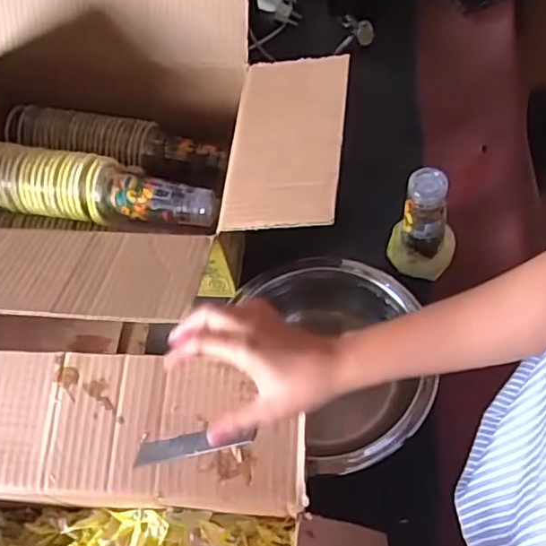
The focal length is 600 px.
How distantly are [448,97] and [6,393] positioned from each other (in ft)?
2.171

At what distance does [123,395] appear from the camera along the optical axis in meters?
0.504

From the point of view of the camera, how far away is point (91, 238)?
1.975 feet

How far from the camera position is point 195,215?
0.646 meters

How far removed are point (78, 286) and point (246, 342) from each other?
0.206m

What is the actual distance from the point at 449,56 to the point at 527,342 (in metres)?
0.604

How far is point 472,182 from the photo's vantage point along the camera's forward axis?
740mm

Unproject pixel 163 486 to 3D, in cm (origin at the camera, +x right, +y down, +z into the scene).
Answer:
(-8.8, 17.2, 47.1)

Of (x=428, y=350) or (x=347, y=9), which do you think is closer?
(x=428, y=350)

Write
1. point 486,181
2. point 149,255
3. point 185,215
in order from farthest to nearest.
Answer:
1. point 486,181
2. point 185,215
3. point 149,255

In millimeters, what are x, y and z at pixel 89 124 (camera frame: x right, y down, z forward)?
(-229, -184, 776)

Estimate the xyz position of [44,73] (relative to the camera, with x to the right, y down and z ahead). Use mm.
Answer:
(-271, -236, 746)

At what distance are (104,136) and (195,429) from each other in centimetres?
44.3

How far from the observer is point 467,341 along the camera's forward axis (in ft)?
1.316

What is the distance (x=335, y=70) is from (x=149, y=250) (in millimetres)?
285

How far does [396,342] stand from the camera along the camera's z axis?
1.352 ft

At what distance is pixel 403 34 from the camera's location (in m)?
0.896

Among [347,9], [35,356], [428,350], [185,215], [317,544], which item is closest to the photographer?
[428,350]

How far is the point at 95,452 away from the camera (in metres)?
0.488

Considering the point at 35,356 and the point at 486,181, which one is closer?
the point at 35,356

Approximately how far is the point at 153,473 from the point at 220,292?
10.36 inches

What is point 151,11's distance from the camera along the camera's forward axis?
2.304 ft

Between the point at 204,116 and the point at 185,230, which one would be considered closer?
the point at 185,230
